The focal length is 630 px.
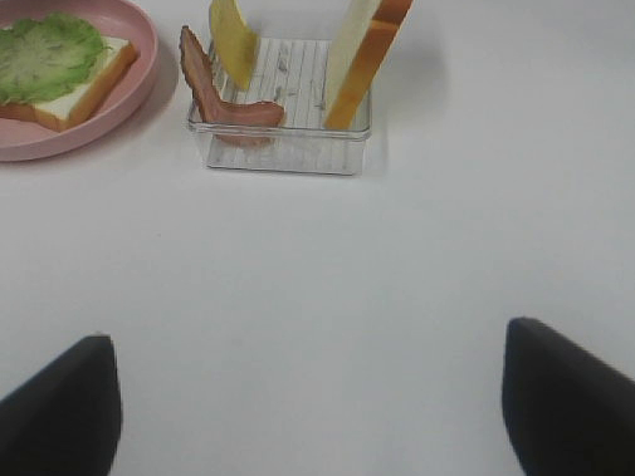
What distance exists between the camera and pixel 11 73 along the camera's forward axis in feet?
1.648

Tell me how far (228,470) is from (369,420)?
8.2 centimetres

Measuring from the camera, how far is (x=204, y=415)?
36.3 centimetres

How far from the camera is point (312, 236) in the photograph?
1.448 ft

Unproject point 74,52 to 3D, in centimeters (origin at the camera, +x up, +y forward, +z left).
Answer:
(15.6, 51.8, 20.3)

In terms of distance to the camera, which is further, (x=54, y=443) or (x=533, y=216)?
(x=533, y=216)

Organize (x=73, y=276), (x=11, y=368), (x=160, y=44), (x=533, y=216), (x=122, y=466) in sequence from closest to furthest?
1. (x=122, y=466)
2. (x=11, y=368)
3. (x=73, y=276)
4. (x=533, y=216)
5. (x=160, y=44)

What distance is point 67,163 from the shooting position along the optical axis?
48.1 cm

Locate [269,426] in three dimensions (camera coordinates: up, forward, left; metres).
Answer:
(-0.106, 0.360, 0.027)

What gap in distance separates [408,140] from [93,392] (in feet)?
1.389

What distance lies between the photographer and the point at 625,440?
3.27 inches

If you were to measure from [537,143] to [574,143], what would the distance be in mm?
28

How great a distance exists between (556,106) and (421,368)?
27.4cm

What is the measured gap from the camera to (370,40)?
43.2 cm

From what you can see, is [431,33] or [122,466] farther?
[431,33]

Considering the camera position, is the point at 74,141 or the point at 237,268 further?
the point at 74,141

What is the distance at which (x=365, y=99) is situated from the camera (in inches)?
18.84

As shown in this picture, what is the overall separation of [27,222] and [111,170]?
0.072 meters

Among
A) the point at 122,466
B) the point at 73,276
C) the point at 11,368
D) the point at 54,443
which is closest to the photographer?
the point at 54,443

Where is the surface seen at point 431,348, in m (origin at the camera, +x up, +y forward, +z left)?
(-0.067, 0.390, -0.070)

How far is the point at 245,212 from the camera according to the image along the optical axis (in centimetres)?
45.4

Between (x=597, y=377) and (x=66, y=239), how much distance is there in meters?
0.405

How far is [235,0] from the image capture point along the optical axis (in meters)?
0.556
